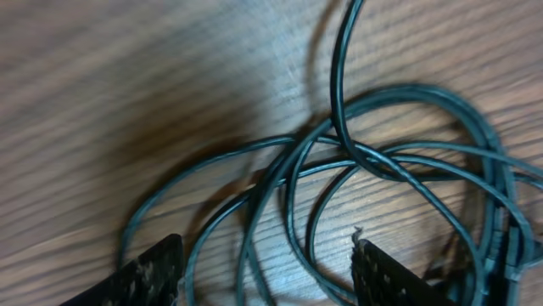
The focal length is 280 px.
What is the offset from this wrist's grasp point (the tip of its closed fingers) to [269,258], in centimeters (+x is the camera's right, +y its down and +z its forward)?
(-0.1, 2.3, 5.4)

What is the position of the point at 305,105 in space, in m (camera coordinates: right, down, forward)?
(0.016, -0.023, 0.134)

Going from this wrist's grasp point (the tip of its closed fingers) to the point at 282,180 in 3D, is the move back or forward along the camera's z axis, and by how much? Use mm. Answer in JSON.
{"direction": "forward", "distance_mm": 43}

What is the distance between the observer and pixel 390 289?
6.7cm

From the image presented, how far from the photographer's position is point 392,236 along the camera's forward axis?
0.512 feet

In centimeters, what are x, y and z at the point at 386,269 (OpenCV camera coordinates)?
(3.0, 3.0, 7.1)

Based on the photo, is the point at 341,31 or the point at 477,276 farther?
the point at 477,276

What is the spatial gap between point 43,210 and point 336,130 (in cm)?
14.3

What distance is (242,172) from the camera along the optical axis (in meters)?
0.137

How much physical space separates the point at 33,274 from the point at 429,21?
0.230 m

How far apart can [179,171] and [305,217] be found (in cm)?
6.9

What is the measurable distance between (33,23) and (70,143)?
51 mm

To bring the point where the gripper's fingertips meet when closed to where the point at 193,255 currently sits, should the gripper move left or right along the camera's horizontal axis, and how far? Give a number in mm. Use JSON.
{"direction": "left", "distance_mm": 40}

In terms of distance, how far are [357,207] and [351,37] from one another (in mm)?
87

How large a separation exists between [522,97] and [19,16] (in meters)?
0.243

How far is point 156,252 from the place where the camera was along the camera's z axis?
0.077m

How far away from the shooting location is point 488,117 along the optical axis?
5.83 inches

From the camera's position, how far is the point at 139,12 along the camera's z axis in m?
0.117

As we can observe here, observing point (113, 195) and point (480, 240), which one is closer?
point (113, 195)

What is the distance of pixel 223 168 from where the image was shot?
0.445 feet

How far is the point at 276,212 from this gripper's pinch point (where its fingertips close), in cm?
4.9

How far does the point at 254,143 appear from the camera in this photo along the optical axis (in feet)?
0.438

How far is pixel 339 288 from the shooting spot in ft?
0.517

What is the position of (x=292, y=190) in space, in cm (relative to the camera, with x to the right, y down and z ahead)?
(1.0, 1.9, 13.8)

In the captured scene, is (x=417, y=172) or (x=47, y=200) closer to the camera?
(x=47, y=200)
